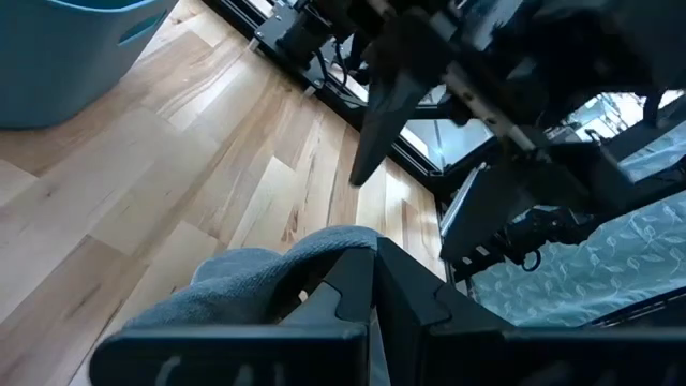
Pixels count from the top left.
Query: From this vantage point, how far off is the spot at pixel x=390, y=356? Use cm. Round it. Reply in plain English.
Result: About 8 cm.
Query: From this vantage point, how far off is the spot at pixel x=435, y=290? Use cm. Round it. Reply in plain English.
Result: About 7 cm.
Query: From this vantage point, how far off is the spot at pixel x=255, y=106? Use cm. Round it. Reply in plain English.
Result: About 44 cm.
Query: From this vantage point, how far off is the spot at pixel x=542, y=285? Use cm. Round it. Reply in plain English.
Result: About 240 cm.
